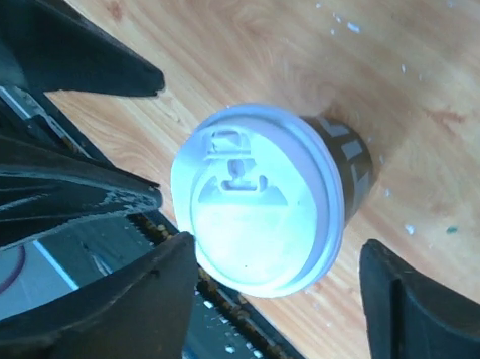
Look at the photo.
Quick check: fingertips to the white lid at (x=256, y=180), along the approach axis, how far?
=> About 1.6 inches along the axis.
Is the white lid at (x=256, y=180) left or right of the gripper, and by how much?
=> I'd say 0.4 inches to the left.
